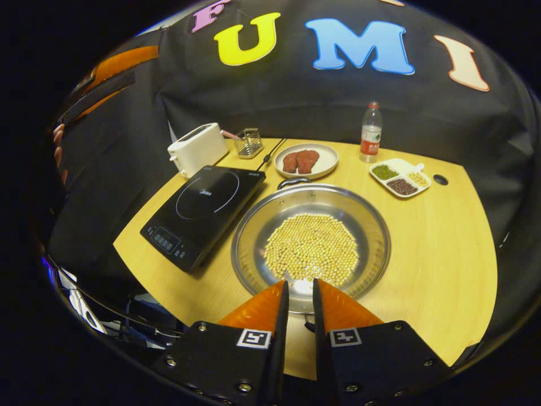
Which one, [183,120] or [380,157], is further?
[183,120]

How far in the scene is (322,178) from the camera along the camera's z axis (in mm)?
510

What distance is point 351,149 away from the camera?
23.50 inches

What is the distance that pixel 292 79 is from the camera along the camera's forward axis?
0.516 metres

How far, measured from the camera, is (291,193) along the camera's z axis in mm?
363

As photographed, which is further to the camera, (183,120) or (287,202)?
(183,120)

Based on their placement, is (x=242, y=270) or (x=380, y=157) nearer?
(x=242, y=270)

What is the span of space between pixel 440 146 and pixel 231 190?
0.729 meters

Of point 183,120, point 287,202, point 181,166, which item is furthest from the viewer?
point 183,120

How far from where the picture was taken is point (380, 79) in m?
0.367

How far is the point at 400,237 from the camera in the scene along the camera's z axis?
0.296 metres

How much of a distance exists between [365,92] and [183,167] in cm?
68.3

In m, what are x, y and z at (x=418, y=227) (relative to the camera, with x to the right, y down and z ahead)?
(0.319, 0.060, 0.294)

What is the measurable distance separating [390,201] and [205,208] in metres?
0.453

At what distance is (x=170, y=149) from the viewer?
539 millimetres

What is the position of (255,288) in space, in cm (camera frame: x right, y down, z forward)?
(-2.8, 14.8, 24.8)

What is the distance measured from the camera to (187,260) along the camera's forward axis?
316mm

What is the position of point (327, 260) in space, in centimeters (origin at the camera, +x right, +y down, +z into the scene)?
(10.0, 11.7, 29.8)

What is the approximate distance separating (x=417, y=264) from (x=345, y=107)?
1.968 ft

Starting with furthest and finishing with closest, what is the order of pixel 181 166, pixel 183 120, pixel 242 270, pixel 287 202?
pixel 183 120, pixel 181 166, pixel 287 202, pixel 242 270

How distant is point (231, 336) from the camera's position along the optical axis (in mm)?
62

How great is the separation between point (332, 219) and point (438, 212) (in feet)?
0.929

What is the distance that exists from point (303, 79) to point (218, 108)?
16.08 inches
